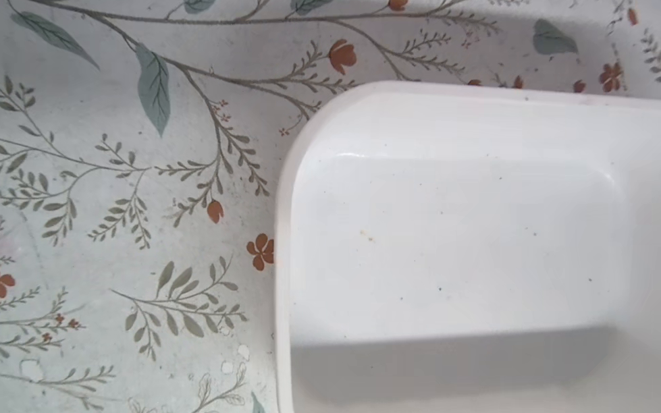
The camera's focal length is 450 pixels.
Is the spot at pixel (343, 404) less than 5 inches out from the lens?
no
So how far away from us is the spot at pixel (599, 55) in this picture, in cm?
around 28.6 centimetres
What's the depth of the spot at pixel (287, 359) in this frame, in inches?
around 6.7 inches
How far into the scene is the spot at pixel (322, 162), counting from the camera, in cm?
around 23.8 centimetres
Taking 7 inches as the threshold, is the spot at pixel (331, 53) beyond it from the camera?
yes
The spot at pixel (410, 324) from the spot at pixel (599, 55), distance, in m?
around 0.181 metres
